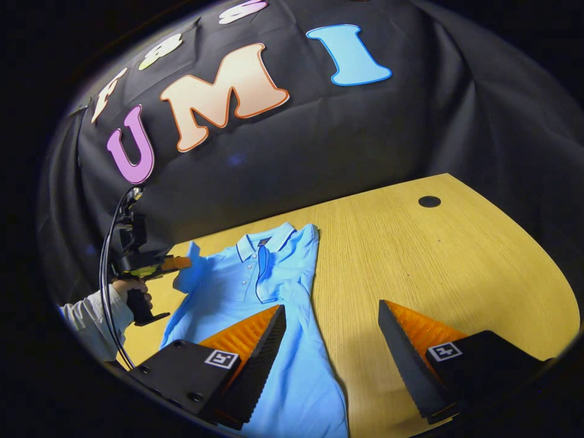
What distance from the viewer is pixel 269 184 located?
0.55 metres

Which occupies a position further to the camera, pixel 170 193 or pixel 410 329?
pixel 170 193

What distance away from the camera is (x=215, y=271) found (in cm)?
46.4

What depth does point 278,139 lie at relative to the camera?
467 millimetres

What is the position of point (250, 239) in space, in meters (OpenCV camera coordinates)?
(-0.115, 0.063, 0.532)

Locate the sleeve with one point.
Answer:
(189, 271)

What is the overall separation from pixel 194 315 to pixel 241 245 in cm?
24.4

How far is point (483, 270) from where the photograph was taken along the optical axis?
0.17m

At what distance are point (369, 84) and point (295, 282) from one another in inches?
21.44

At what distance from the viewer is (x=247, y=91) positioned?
1.285ft

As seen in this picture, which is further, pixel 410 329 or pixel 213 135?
pixel 213 135

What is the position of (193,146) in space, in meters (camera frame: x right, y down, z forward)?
(-0.288, -0.227, 0.469)

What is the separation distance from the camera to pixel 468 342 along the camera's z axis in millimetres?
45

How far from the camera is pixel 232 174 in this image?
0.53 metres

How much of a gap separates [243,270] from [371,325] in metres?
0.30

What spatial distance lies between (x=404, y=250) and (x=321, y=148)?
349 millimetres

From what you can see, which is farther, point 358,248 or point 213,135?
point 213,135

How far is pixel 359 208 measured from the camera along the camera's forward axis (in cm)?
46.5
